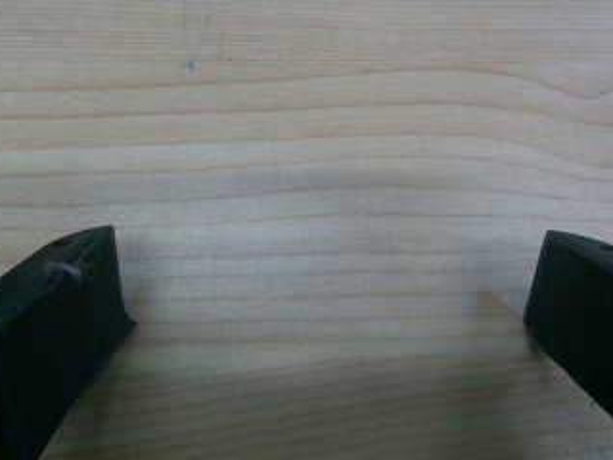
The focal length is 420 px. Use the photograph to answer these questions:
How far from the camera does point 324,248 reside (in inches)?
4.19

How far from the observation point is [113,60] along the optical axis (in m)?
0.13

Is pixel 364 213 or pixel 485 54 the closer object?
pixel 364 213

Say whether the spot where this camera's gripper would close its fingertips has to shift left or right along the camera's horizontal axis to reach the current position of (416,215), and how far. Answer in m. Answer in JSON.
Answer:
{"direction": "right", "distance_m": 0.025}

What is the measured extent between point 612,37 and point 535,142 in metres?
0.06

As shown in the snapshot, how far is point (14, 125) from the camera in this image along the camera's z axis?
0.389ft

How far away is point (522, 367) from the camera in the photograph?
9.6 cm

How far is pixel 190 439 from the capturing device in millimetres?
87

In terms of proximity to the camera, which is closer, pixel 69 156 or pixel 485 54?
pixel 69 156

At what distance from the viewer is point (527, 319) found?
98mm

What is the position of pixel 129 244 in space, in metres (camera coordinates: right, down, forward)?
(-0.046, 0.004, 0.105)

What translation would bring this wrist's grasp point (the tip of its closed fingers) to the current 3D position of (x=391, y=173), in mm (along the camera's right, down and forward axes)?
(20, -23, 3)

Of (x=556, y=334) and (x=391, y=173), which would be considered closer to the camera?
(x=556, y=334)

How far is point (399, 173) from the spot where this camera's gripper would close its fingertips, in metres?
0.03

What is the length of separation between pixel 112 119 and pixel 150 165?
0.070 ft

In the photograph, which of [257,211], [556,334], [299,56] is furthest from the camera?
[299,56]

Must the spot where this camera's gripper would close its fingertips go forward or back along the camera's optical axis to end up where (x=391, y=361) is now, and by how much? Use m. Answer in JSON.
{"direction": "back", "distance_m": 0.018}

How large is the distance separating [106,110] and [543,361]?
0.440 ft

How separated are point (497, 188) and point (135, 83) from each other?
111mm

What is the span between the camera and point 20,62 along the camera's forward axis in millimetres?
129

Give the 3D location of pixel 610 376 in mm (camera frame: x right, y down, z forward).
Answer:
(47, 23, 66)

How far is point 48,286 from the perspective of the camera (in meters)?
0.06

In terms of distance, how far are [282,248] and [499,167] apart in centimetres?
6.5

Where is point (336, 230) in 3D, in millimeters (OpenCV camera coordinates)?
(8, 0, 109)

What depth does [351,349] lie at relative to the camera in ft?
0.32

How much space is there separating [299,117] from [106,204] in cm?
6.0

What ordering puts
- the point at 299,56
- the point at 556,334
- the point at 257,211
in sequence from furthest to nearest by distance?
the point at 299,56, the point at 257,211, the point at 556,334
